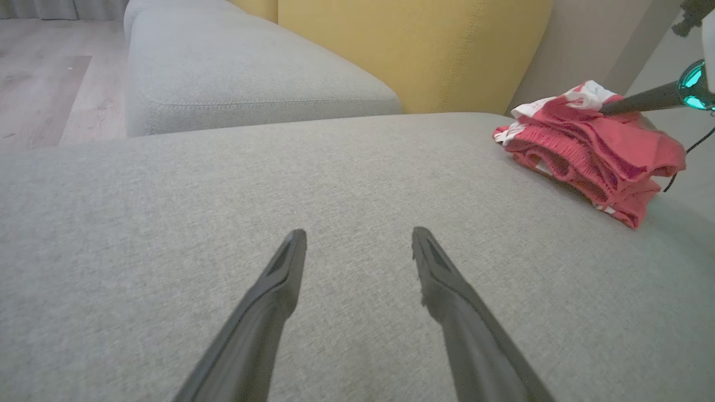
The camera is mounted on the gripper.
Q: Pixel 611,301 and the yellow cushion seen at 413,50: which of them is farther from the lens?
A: the yellow cushion seen at 413,50
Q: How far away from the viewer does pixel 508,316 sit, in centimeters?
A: around 15.5 centimeters
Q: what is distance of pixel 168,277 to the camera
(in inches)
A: around 5.4 inches
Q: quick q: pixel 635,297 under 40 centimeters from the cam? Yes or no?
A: yes
